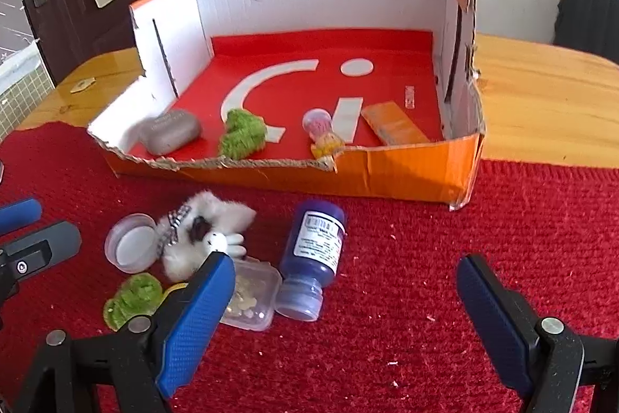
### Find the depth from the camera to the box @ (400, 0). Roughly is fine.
30 cm, roughly.

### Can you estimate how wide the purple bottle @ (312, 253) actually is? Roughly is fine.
Close to 3 cm.

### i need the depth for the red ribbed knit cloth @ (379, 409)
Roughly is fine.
I'd estimate 12 cm.

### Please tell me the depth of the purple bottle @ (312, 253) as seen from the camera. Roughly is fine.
The camera is 15 cm from the purple bottle @ (312, 253).

